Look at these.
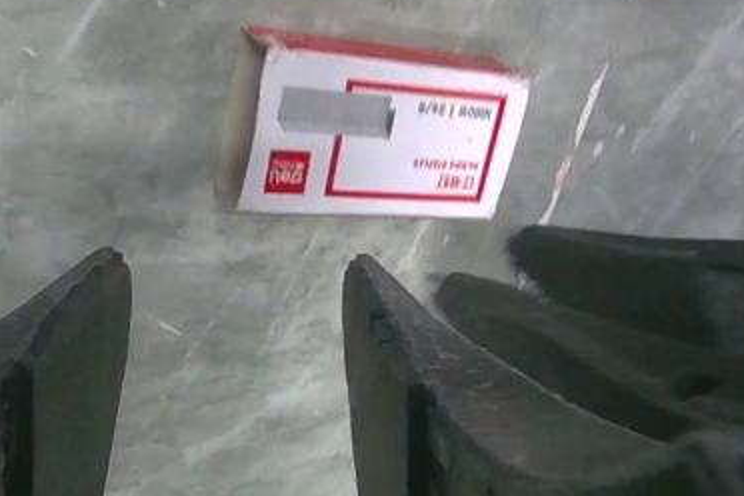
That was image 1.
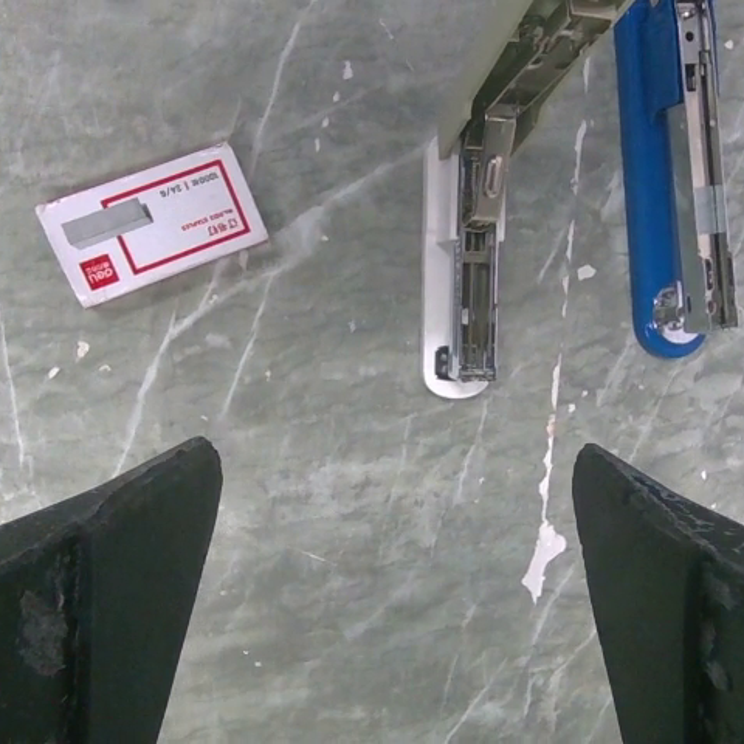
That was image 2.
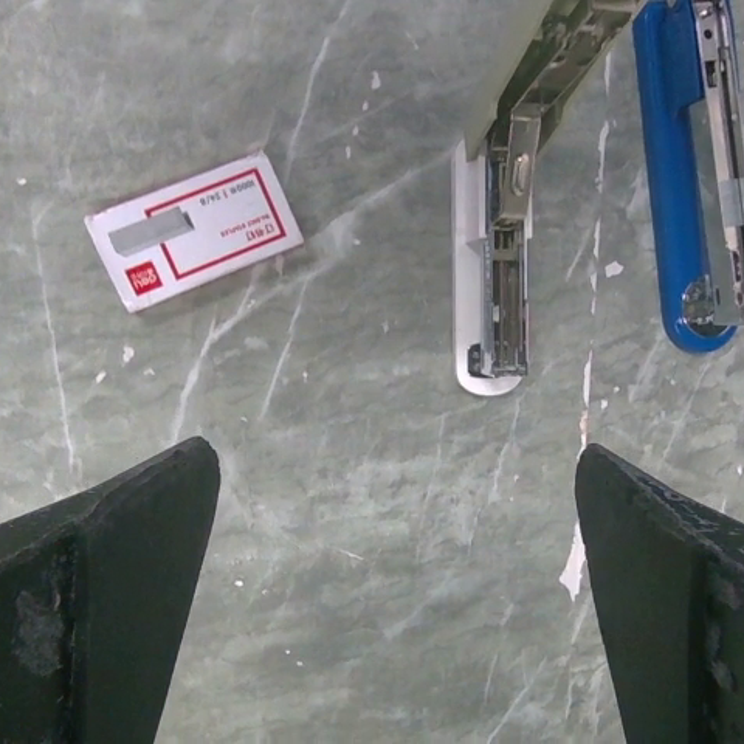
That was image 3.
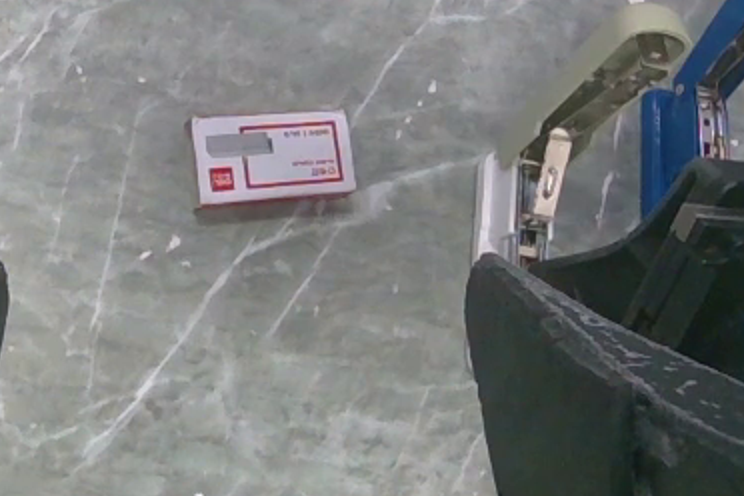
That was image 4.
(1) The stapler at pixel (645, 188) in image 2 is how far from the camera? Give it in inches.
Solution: 11.2
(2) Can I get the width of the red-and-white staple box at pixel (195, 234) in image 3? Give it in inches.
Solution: 1.4
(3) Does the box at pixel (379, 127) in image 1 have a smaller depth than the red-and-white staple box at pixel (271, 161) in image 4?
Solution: yep
